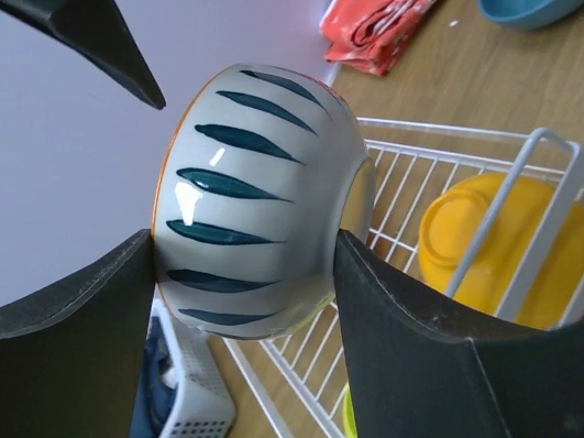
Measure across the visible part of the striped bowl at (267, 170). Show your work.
True size ~ 9.5 cm
Edge pixels: (239, 338), (288, 70)
Size in pixels = sqrt((288 - 239)**2 + (338 - 70)**2) = 272 px
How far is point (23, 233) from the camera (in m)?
0.636
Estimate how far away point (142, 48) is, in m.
0.643
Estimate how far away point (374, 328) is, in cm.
9.3
